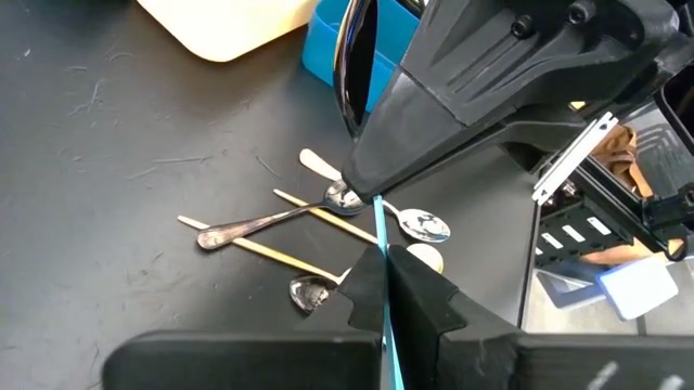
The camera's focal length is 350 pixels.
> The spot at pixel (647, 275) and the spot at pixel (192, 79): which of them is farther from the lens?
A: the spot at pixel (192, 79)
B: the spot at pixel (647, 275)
B
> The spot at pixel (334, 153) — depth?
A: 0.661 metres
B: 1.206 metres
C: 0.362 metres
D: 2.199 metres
C
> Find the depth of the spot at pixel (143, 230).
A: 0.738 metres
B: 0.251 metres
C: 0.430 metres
B
